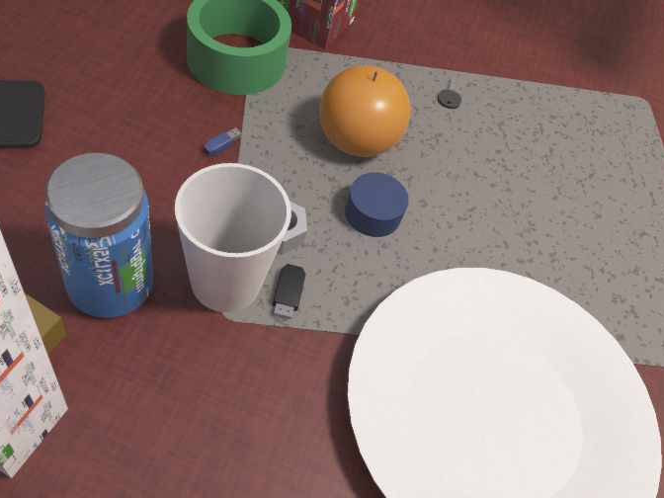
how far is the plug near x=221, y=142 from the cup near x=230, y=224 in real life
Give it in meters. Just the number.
0.112
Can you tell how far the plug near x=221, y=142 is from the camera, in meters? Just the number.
0.615
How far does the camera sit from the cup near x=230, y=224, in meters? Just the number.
0.534
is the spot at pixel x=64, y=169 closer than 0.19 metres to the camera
no
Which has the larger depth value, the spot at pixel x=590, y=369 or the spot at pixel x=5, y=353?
spot at pixel x=590, y=369
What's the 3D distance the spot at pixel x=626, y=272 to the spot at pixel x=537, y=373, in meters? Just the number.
0.148
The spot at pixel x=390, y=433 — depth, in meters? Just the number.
0.494
